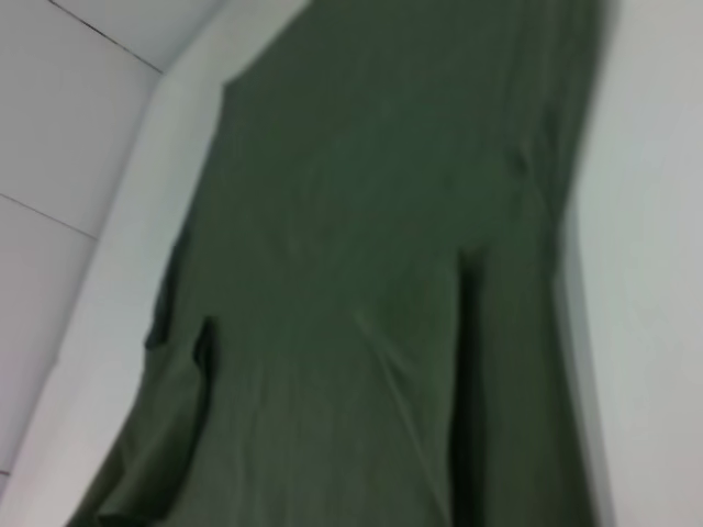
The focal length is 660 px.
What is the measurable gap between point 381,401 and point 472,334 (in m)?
0.067

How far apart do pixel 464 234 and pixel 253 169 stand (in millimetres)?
361

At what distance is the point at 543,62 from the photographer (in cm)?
37.4

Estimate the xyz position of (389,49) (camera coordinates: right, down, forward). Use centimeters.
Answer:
(2.6, -17.7, 54.6)

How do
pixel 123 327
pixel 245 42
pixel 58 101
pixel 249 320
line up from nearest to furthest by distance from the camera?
pixel 249 320 → pixel 123 327 → pixel 245 42 → pixel 58 101

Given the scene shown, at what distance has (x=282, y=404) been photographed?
435 mm

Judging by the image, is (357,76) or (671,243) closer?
(671,243)

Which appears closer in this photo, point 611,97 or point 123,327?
point 611,97

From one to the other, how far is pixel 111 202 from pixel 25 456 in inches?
18.17

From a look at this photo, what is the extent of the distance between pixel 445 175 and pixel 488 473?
187 millimetres

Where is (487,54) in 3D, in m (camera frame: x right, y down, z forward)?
(0.083, -0.136, 0.427)

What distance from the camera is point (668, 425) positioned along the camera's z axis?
24.1cm

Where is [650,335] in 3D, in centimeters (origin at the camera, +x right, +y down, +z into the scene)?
(11.4, 2.7, 26.0)

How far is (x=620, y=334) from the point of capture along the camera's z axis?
0.270 meters

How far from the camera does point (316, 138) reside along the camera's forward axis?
584mm

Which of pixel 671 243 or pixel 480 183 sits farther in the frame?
pixel 480 183

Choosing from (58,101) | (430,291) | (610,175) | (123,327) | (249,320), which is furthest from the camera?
(58,101)

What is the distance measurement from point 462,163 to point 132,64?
3.435ft

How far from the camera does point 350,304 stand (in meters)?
0.424

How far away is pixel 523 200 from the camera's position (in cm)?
33.8

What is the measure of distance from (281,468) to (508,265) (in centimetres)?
19.0

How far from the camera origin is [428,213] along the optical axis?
400mm

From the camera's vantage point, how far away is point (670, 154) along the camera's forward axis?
28.9 centimetres
